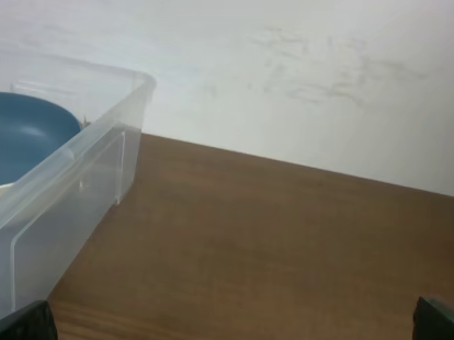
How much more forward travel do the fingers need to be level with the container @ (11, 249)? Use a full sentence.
To be level with the container @ (11, 249), the gripper must still advance 0.103 metres.
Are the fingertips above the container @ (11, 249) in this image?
No.
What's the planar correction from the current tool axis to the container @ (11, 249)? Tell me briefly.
It's 0.128 metres left and 0.048 metres down.
